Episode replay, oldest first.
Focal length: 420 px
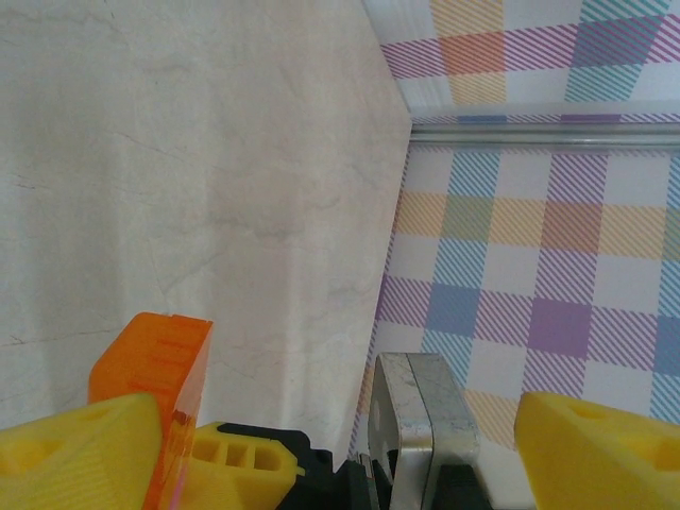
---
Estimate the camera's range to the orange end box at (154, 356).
around 107 millimetres

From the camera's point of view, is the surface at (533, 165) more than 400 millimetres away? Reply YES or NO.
YES

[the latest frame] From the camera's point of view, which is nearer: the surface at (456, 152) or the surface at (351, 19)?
the surface at (351, 19)

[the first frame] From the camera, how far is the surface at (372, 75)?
around 588 millimetres

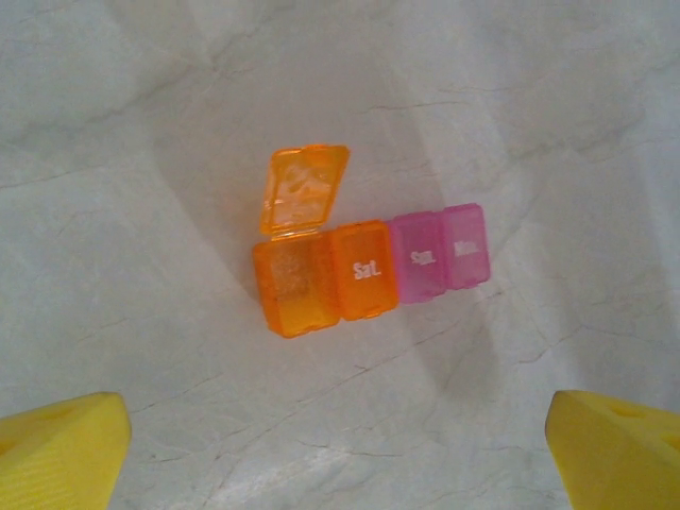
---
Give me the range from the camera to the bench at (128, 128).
around 155 millimetres

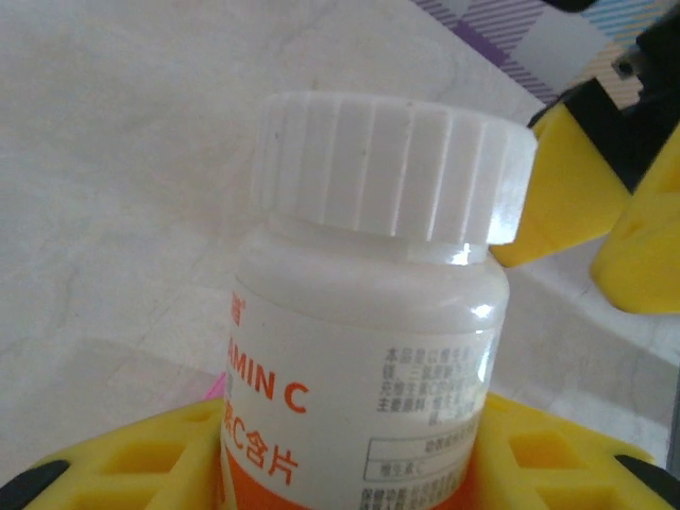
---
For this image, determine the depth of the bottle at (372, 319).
around 55 millimetres

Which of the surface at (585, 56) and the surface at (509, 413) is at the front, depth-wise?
the surface at (509, 413)

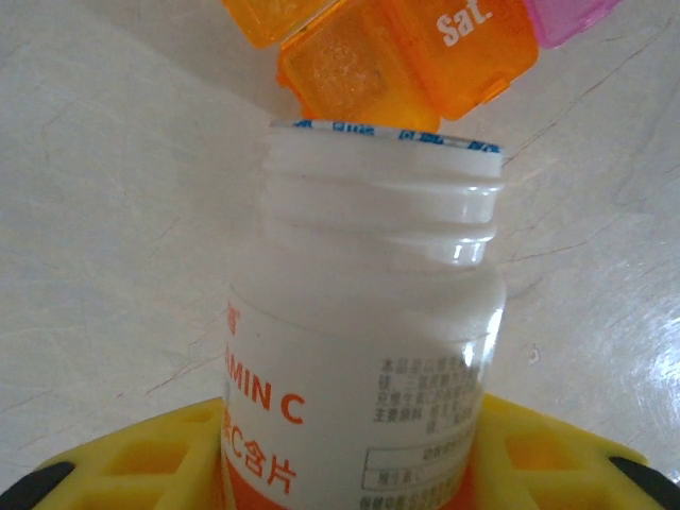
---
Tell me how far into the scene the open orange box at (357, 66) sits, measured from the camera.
around 99 millimetres

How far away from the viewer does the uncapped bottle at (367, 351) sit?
around 55 millimetres

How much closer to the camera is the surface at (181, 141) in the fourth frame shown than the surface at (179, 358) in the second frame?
44 millimetres

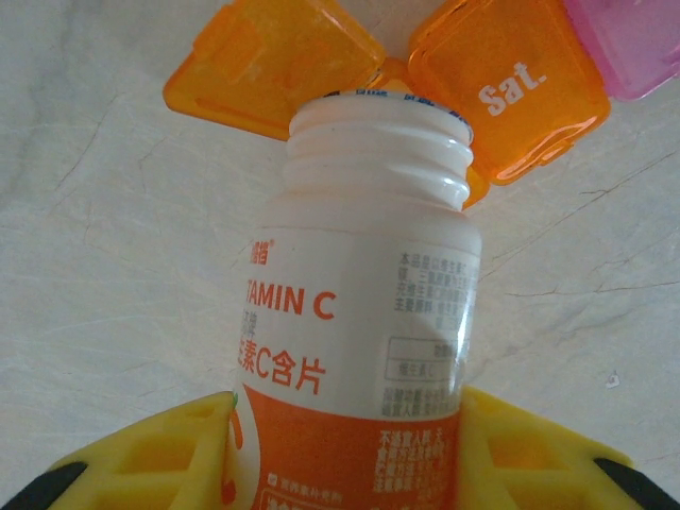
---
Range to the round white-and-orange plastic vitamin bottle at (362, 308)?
around 68 millimetres

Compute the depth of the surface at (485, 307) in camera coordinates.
around 152 millimetres

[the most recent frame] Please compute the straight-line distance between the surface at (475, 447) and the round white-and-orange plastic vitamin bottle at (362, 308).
around 33 millimetres

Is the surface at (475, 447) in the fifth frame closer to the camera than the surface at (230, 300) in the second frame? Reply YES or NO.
YES

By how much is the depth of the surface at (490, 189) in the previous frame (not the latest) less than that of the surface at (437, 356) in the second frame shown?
161 millimetres

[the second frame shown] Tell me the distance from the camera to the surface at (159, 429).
around 160 millimetres

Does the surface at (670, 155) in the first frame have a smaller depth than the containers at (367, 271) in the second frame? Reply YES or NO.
NO

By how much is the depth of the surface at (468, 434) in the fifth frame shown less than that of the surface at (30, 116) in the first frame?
127 millimetres

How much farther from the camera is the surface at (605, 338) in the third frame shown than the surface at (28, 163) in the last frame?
262 millimetres

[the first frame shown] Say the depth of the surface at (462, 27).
around 553 millimetres

